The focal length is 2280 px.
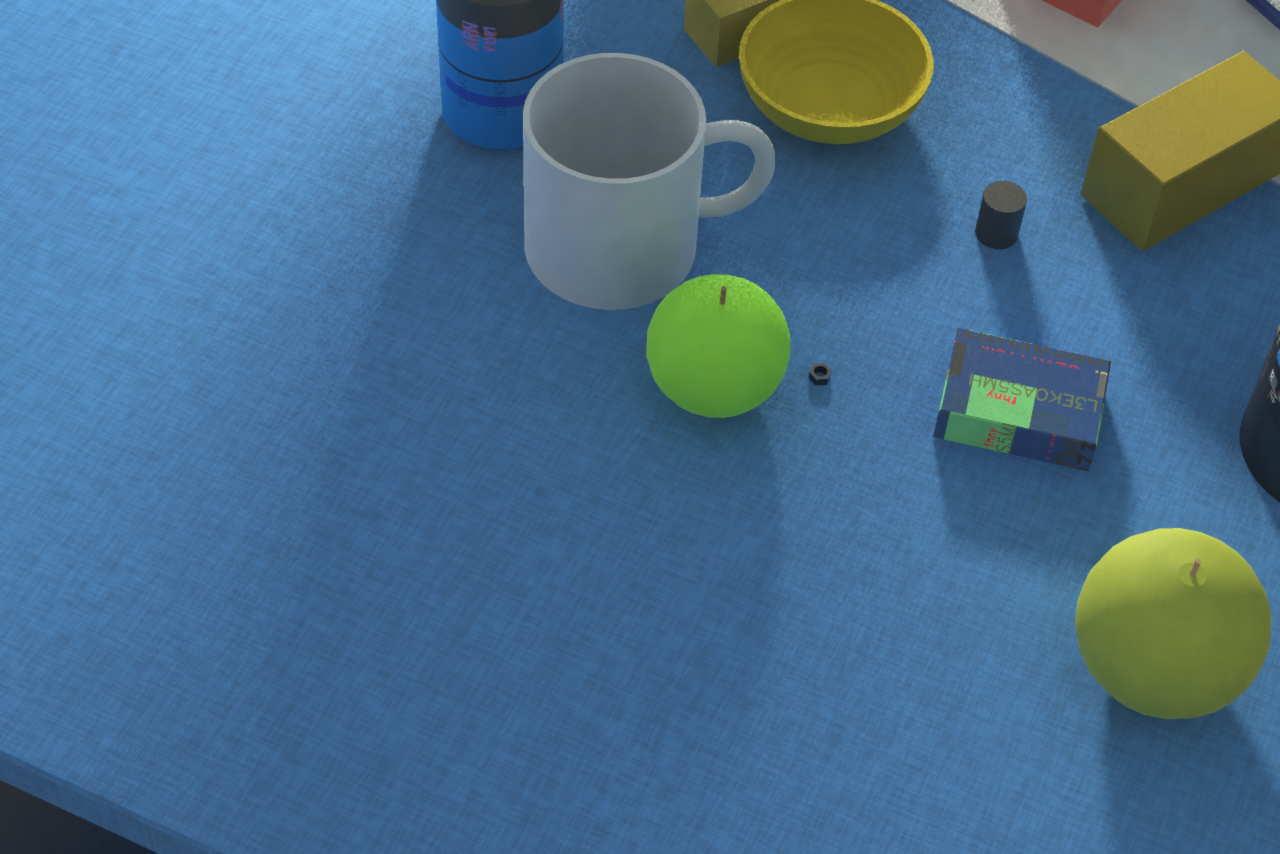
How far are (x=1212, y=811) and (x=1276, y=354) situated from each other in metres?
0.21

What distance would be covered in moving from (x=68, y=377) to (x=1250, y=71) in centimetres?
60.4

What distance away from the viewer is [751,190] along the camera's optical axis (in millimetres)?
1112

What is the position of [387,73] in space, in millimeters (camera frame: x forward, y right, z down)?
(1203, -133, -187)

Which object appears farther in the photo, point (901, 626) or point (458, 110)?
point (458, 110)

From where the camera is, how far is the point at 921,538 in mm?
1033

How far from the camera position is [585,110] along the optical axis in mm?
1113

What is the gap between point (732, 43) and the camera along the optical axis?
1.21 metres

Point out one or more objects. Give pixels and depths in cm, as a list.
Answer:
- nut [820, 369]: 108.8 cm
- mug [627, 218]: 105.8 cm

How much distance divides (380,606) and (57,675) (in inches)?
5.54

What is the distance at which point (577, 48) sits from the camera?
4.000 ft

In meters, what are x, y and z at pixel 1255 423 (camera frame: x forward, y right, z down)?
(1.048, 0.284, -0.002)

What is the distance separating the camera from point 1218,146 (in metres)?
1.12

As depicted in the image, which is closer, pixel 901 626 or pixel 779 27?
pixel 901 626

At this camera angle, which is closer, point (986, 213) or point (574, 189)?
point (574, 189)

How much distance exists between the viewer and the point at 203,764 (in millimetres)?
951

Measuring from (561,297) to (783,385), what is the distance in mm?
119

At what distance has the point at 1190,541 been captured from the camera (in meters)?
0.95
